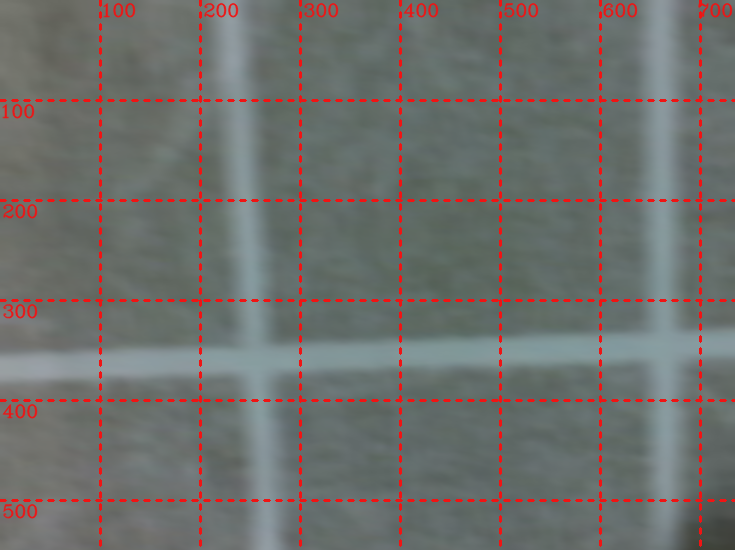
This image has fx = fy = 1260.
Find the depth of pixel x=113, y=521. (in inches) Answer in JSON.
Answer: {"result_in": 5.2}
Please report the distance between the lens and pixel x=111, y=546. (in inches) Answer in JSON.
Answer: {"result_in": 5.2}
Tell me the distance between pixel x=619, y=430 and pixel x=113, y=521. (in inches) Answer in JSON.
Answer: {"result_in": 2.1}
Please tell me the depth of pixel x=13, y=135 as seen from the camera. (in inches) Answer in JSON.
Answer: {"result_in": 5.0}
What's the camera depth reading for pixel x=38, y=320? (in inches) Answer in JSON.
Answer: {"result_in": 5.1}
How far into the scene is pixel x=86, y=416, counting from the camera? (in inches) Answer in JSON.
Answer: {"result_in": 5.1}
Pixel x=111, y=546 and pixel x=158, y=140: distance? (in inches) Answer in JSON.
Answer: {"result_in": 1.7}
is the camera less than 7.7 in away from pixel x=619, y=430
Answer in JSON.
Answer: {"result": true}
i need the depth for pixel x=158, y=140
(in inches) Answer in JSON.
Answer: {"result_in": 5.0}
